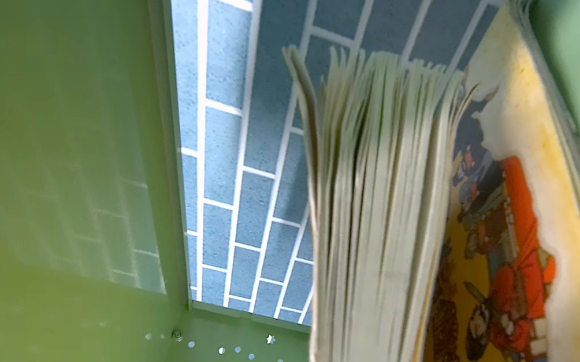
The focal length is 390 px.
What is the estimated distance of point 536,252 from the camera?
3.65 inches

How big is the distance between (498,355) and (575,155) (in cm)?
5.4

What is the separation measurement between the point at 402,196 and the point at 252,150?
347mm

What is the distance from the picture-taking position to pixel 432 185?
9.5cm

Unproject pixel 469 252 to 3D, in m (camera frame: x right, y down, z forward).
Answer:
(0.064, 0.023, 0.128)

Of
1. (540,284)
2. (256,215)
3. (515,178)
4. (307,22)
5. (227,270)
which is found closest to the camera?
(540,284)

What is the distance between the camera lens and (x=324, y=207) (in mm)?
94

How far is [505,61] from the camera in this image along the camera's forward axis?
0.13m

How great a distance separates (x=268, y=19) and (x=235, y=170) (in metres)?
0.16

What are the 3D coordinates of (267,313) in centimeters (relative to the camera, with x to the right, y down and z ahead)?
(-3.4, 20.8, 63.5)

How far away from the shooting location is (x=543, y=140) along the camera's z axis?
10.4 centimetres

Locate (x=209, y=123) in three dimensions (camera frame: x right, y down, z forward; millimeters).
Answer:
(-76, -50, 423)

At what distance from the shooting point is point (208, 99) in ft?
1.33

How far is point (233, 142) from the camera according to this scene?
43.2cm

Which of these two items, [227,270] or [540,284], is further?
[227,270]

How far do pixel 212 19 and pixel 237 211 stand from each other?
20.6cm

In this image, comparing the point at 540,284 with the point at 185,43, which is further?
the point at 185,43

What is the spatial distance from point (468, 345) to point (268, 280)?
481mm

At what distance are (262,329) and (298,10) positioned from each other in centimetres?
28.9

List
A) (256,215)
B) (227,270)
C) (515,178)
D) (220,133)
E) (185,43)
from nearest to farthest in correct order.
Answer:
(515,178)
(185,43)
(220,133)
(256,215)
(227,270)

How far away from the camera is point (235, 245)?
1.759 feet

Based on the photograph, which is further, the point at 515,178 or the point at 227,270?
the point at 227,270

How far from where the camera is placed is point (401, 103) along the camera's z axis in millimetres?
104
